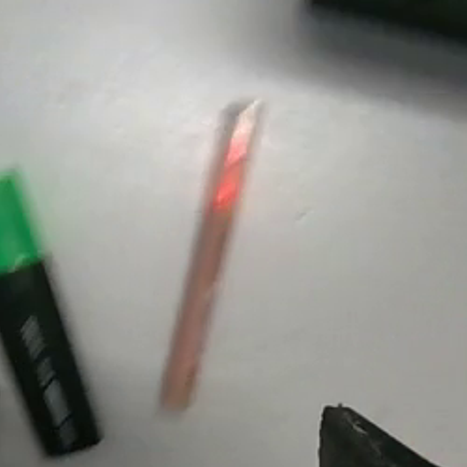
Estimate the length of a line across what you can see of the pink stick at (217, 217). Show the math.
Actual size ≈ 11.7 cm
Endpoints: (173, 409), (244, 101)
Apparent size = √((244 − 173)² + (409 − 101)²) = 316 px
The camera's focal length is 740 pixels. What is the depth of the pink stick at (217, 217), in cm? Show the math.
Distance = focal length × actual size / apparent size = 740 × 11.7 / 316 = 27.4 cm
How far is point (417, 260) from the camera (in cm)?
28.3
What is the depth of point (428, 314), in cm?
28.6
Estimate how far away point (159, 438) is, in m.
0.286
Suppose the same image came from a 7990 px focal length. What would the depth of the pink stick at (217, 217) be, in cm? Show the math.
Distance = focal length × actual size / apparent size = 7990 × 11.7 / 316 = 295.8 cm
